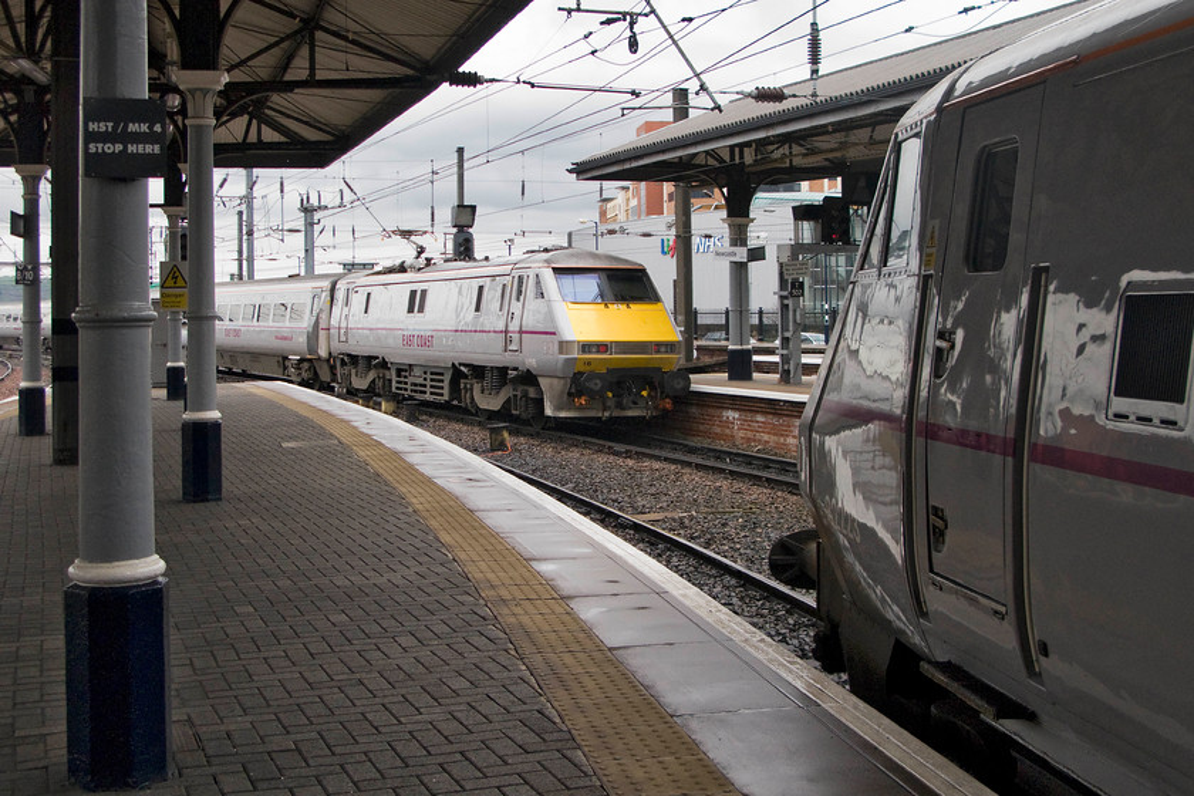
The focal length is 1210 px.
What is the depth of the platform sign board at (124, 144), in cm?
429.7
